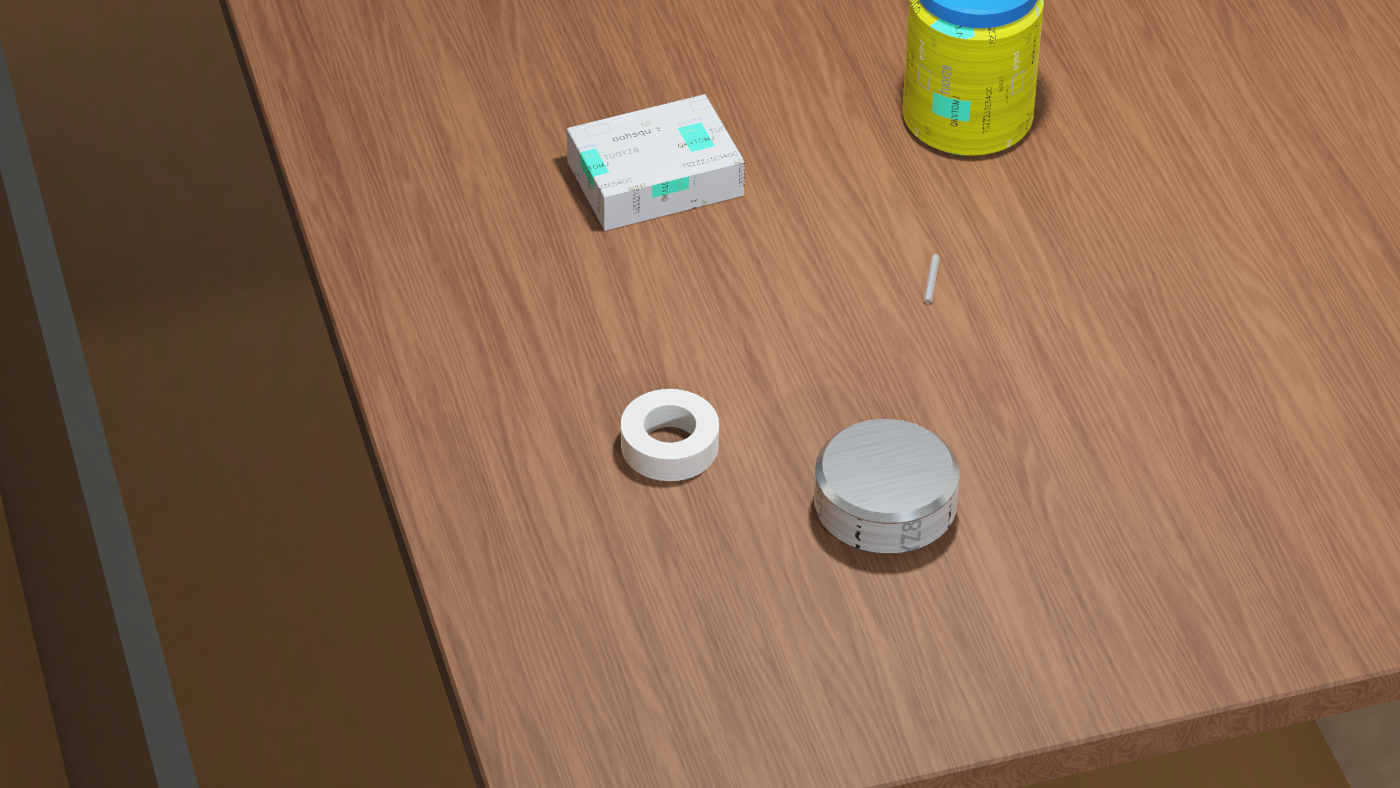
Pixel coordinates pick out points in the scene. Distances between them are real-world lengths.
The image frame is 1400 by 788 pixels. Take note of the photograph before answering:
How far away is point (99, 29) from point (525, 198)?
159.5 centimetres

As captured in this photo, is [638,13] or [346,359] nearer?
[346,359]

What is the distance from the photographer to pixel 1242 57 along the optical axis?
265.9 centimetres

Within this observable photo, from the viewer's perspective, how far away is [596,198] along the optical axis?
2.53 meters

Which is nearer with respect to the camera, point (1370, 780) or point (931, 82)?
point (931, 82)

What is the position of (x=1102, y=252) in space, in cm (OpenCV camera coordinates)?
(25.6, -9.0, 252.2)

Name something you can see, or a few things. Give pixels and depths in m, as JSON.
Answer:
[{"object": "box", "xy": [655, 162], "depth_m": 2.533}]

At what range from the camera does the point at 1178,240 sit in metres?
2.53

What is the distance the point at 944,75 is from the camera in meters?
2.54

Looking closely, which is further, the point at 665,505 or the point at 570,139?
the point at 570,139

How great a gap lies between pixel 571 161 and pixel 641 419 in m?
0.25

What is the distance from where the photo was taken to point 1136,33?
2.67 m

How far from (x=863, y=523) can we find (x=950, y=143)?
1.168 feet

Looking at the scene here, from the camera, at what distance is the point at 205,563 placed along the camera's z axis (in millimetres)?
3530

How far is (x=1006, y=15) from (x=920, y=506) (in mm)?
363

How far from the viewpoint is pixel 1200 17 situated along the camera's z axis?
105.82 inches

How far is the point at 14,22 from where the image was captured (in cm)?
405.4

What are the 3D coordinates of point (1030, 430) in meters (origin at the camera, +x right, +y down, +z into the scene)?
(0.200, 0.022, 2.410)
